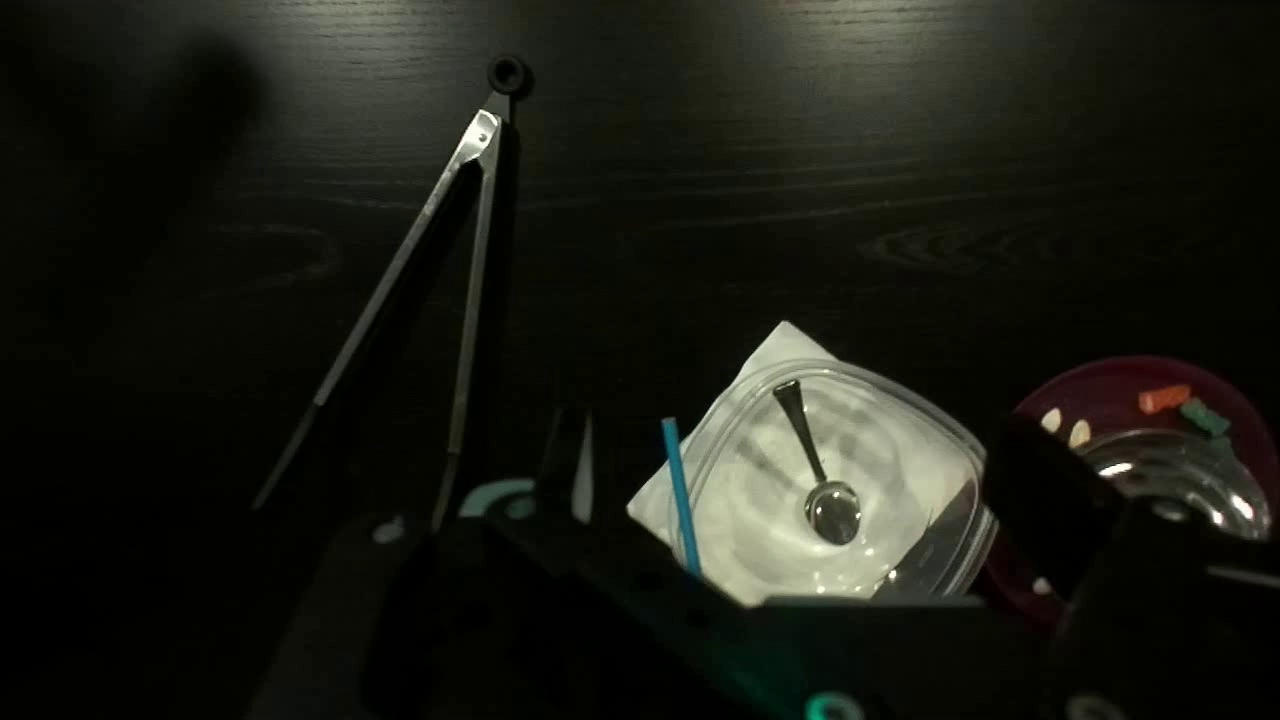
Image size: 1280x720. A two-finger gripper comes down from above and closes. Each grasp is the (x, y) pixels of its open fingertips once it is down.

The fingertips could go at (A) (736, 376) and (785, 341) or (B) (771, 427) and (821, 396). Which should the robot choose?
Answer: B

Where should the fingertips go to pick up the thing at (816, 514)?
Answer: [[793, 469], [832, 448]]

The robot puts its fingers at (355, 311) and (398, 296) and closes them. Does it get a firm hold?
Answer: No

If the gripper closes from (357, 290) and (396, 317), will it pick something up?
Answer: Yes

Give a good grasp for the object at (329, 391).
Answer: [[353, 295], [394, 322]]

